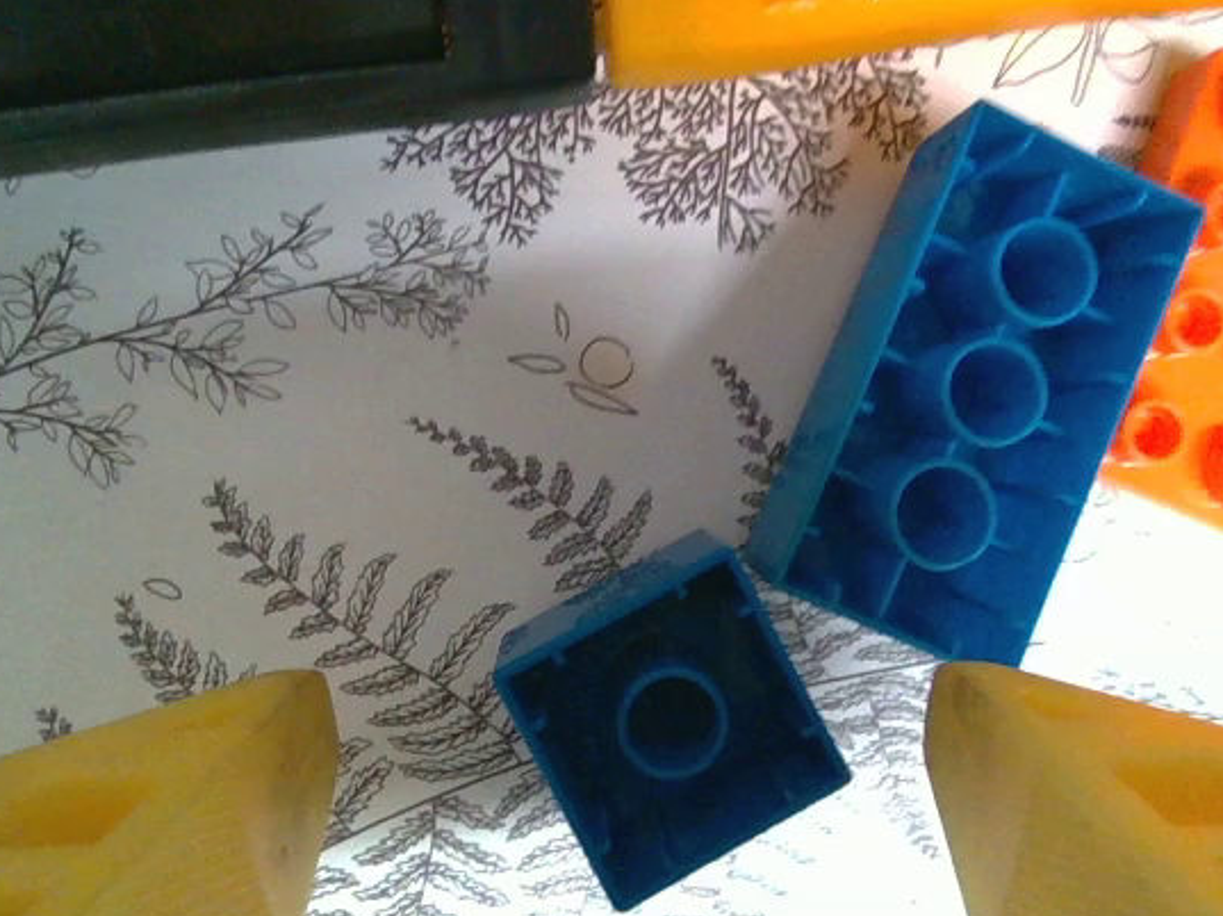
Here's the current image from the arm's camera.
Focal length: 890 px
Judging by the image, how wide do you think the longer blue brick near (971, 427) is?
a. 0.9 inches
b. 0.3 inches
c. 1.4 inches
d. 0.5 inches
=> c. 1.4 inches
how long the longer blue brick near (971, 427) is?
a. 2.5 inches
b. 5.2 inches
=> a. 2.5 inches
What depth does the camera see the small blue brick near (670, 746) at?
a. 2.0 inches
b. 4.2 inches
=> b. 4.2 inches
